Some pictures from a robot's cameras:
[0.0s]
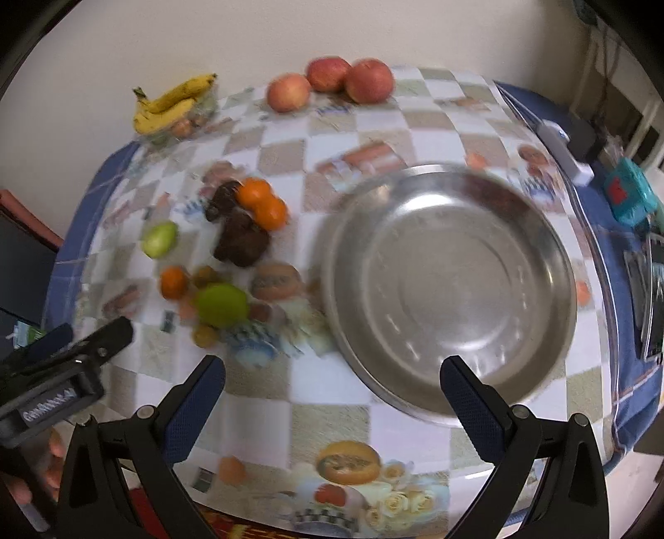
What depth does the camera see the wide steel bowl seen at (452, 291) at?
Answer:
205 mm.
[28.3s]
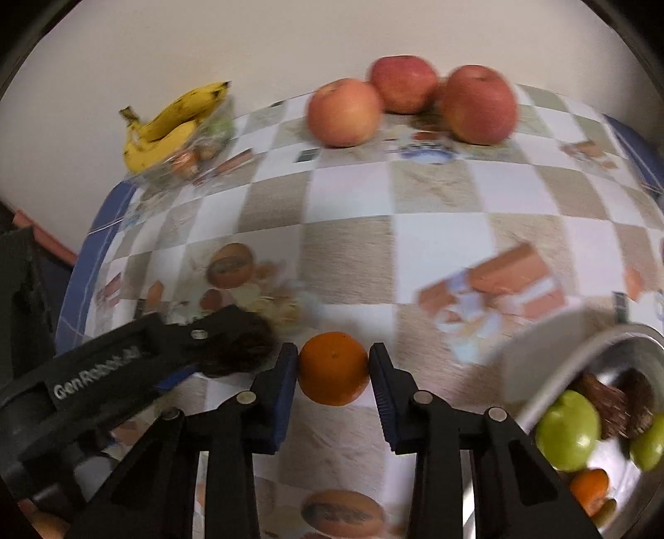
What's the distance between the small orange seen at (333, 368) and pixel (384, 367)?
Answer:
28 mm.
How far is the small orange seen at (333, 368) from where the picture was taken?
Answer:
110 mm.
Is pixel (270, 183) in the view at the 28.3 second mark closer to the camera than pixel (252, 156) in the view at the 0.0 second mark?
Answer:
Yes.
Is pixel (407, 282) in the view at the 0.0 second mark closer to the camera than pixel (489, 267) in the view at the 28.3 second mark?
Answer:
No.
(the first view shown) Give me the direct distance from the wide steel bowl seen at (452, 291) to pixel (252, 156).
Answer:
294 mm.
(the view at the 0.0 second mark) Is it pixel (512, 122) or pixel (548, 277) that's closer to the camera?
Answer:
Pixel (548, 277).
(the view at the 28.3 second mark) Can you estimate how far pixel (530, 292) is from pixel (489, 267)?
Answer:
32 mm.
